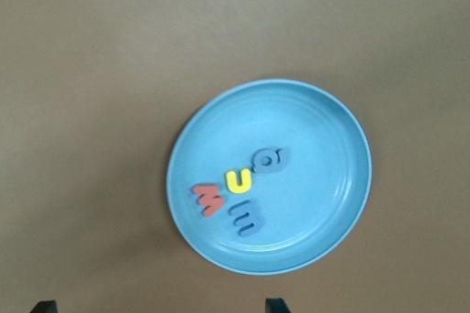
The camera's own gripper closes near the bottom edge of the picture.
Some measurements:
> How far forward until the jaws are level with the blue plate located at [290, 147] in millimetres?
193
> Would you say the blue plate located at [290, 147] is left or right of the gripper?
right
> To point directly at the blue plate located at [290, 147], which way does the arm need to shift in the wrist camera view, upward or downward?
up
